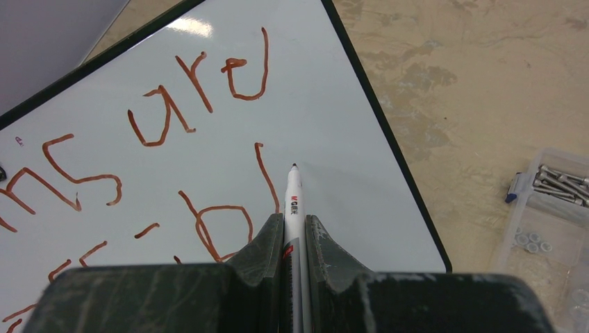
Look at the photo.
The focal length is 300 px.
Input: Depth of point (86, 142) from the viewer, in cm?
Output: about 17.9 centimeters
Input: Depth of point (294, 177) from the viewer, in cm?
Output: about 16.4 centimeters
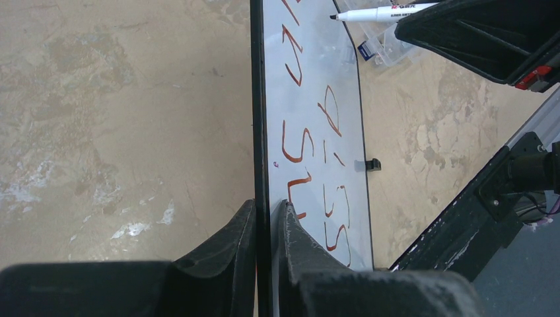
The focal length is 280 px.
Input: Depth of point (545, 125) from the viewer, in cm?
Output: about 56.6 centimeters
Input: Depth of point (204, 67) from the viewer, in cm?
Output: about 36.8 centimeters
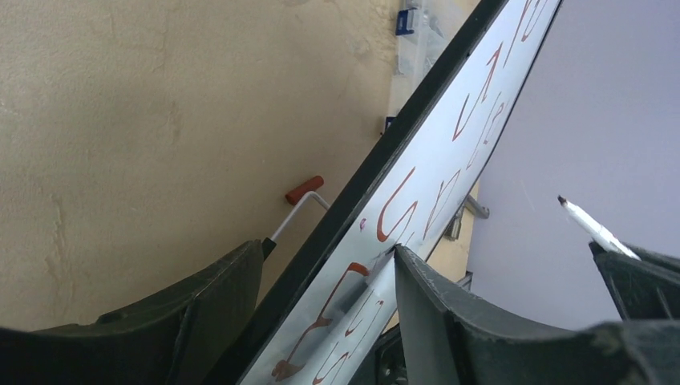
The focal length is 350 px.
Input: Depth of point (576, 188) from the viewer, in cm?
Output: about 64.9 centimeters
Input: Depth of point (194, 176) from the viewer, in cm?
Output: about 22.9 centimeters
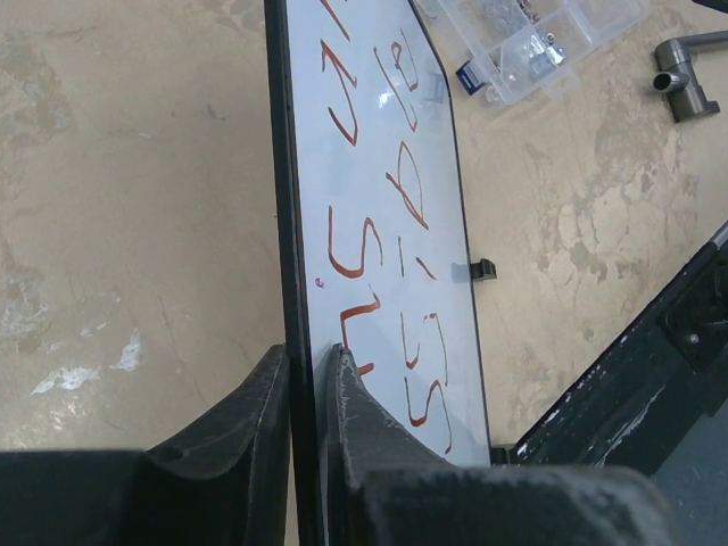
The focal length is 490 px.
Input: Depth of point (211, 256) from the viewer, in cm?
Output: about 35.4 centimeters
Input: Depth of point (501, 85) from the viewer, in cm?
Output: about 44.1 centimeters
